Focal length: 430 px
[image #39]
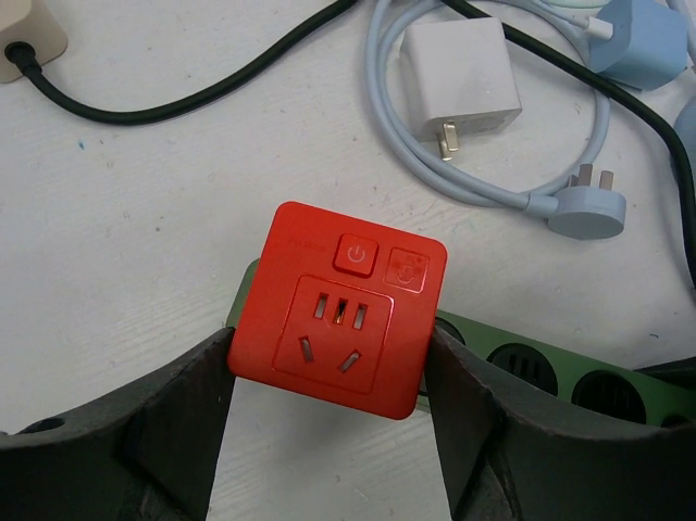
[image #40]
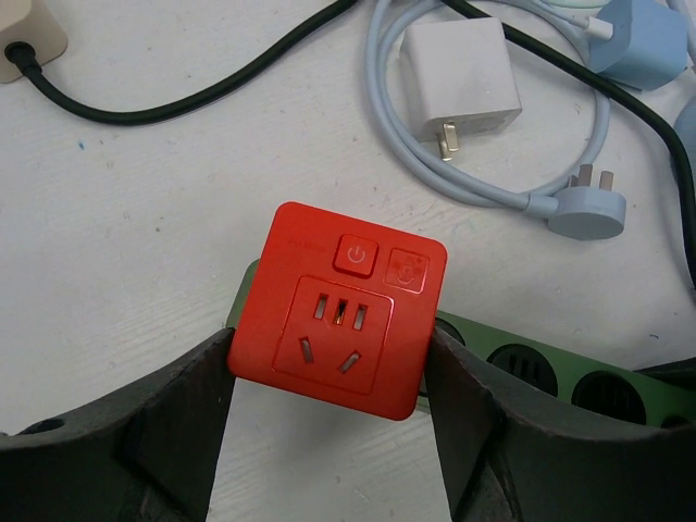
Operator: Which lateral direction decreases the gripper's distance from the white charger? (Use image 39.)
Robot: Right
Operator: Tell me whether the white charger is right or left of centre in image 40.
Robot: Right
